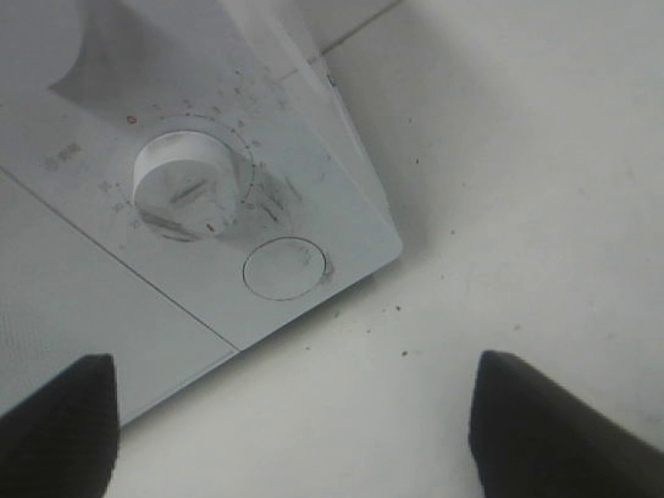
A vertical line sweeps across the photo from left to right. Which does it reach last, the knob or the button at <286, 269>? The button.
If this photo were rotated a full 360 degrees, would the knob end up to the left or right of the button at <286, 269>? Left.
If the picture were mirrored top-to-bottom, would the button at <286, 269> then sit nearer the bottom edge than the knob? No.
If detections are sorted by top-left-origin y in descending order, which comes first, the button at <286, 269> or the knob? The button.
